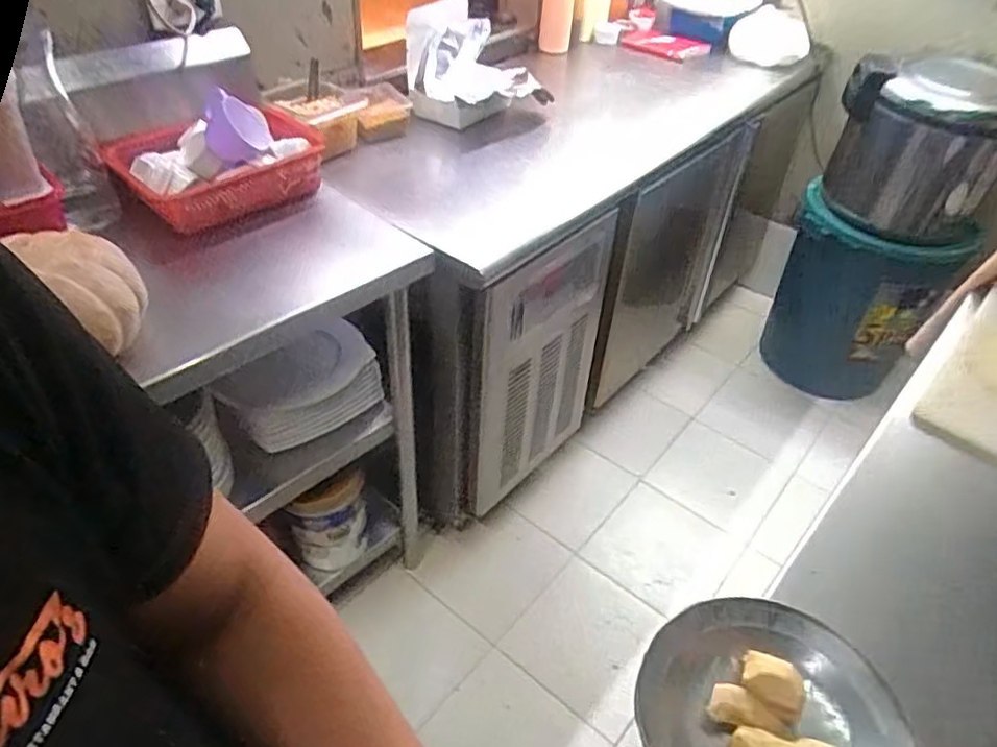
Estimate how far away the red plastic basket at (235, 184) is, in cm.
107.9
